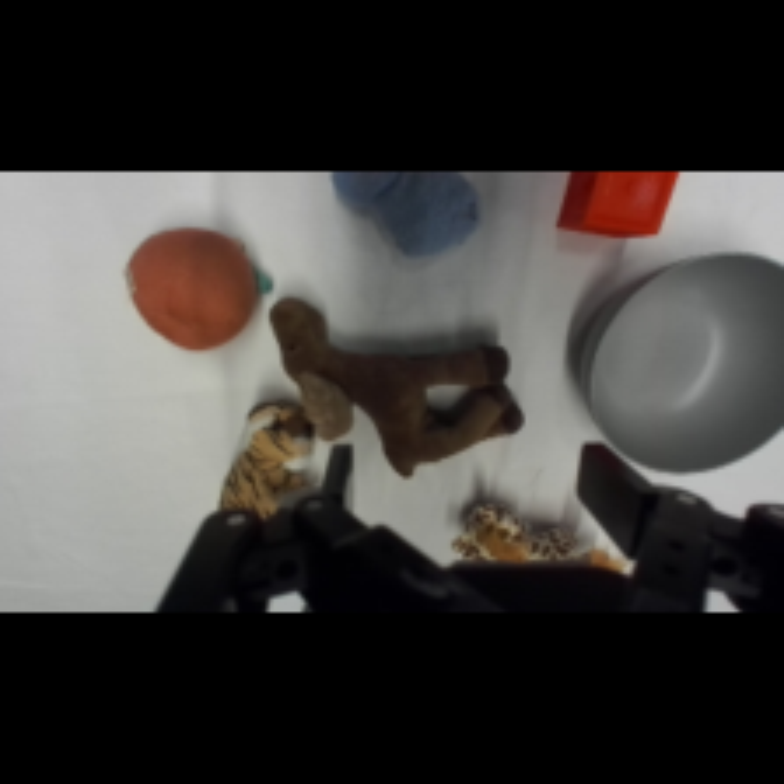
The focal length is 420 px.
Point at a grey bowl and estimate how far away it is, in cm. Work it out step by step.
Position in the image: (680, 372)
Endpoints: (680, 264), (680, 470)
Size in the image = 470 − 264 = 206 px
Real size ≈ 17.6 cm
Distance = focal length × real size / size in the image = 420 × 17.6 / 206 = 35.9 cm
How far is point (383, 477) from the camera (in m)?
0.43
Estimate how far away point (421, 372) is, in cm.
33.8
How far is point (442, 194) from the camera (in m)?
0.29
